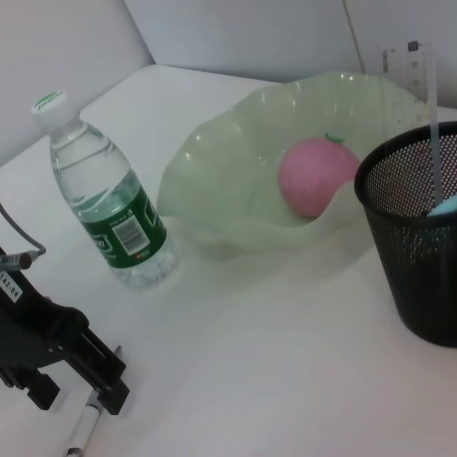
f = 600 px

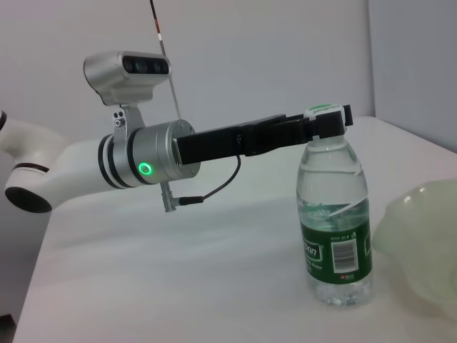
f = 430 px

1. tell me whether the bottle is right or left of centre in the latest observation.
right
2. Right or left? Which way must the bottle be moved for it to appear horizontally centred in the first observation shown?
right
